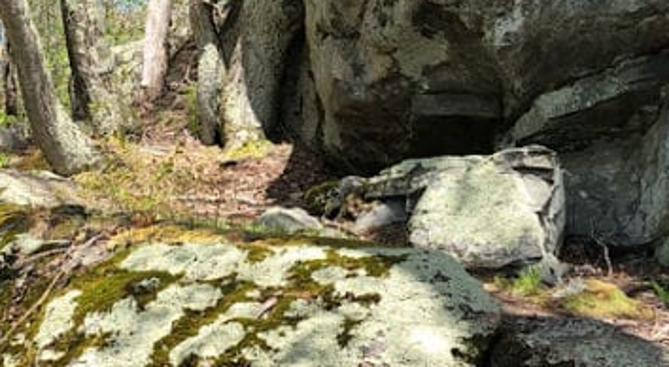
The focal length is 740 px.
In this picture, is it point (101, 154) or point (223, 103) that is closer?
point (101, 154)

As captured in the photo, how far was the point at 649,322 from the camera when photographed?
4293 mm

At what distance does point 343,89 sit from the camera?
9.18 meters

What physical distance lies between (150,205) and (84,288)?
3406 mm

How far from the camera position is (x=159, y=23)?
15.3 m

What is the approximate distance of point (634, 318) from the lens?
4411mm

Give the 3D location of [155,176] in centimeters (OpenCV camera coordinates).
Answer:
(-249, -9, 1011)

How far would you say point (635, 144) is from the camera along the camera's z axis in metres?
6.91

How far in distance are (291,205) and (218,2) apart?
17.4 ft

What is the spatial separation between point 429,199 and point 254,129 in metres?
5.80

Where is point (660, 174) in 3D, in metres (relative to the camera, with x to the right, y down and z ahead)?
(2.69, -0.07, 6.34)

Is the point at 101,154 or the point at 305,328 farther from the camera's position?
the point at 101,154

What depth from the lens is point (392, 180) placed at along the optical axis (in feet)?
23.5

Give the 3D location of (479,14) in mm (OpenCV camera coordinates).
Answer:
(1417, -1676, 7439)

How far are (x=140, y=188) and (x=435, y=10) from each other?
14.4ft

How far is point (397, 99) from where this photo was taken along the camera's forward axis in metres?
8.70

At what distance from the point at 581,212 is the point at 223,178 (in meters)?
5.37

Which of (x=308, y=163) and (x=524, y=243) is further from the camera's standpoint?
(x=308, y=163)

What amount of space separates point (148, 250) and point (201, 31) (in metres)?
8.70

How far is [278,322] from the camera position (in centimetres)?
392

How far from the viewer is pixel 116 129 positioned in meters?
11.4

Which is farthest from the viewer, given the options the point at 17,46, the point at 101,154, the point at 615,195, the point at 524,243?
the point at 101,154

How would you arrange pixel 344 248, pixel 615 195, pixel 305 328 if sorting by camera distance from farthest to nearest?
1. pixel 615 195
2. pixel 344 248
3. pixel 305 328
